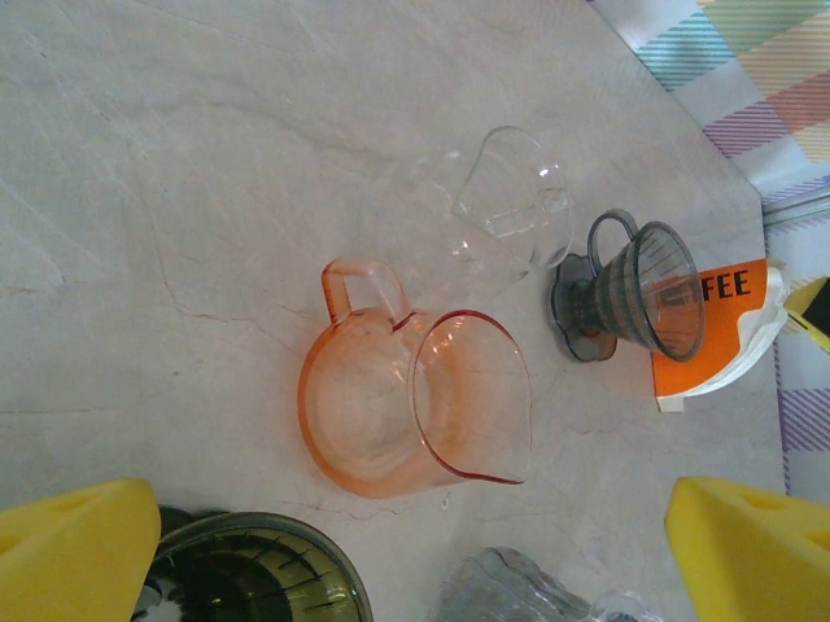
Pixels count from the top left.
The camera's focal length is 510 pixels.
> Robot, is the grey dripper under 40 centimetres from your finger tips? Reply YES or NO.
YES.
